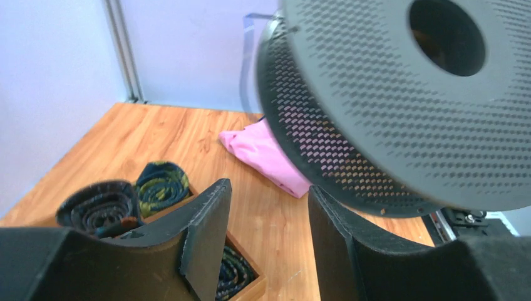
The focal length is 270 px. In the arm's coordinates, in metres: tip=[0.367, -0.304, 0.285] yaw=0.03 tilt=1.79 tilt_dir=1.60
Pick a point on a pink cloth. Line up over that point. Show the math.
Pink cloth: at (249, 143)
Going straight down, the gripper lands: below the image
Gap right in the image ≈ -0.047 m
Gap up in the image ≈ 0.358 m
Image right, in the arm's axes = (cos(yaw), sin(yaw)) = (cos(0.03), sin(0.03)) = (1.000, 0.030)
Image up, in the arm's axes = (-sin(yaw), cos(yaw)) = (-0.030, 1.000)
Move = gap right × image right + gap up × image up = -0.047 × (1.000, 0.030) + 0.358 × (-0.030, 1.000) = (-0.058, 0.357) m
Goal = tip + move = (0.367, -0.304) + (-0.058, 0.357) = (0.309, 0.053) m
Distance to move = √((-0.058)² + 0.357²) = 0.362 m
Already lined up (within 0.02 m)? 0.362 ≥ 0.02, so no
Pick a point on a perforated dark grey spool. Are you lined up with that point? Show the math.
Perforated dark grey spool: at (323, 156)
Going straight down, the gripper lands: below the image
Gap right in the image ≈ 0.033 m
Gap up in the image ≈ 0.027 m
Image right, in the arm's axes = (cos(yaw), sin(yaw)) = (cos(0.03), sin(0.03)) = (1.000, 0.030)
Image up, in the arm's axes = (-sin(yaw), cos(yaw)) = (-0.030, 1.000)
Move = gap right × image right + gap up × image up = 0.033 × (1.000, 0.030) + 0.027 × (-0.030, 1.000) = (0.032, 0.028) m
Goal = tip + move = (0.367, -0.304) + (0.032, 0.028) = (0.399, -0.276) m
Distance to move = √(0.032² + 0.028²) = 0.043 m
Lined up (within 0.02 m)? 0.043 ≥ 0.02, so no
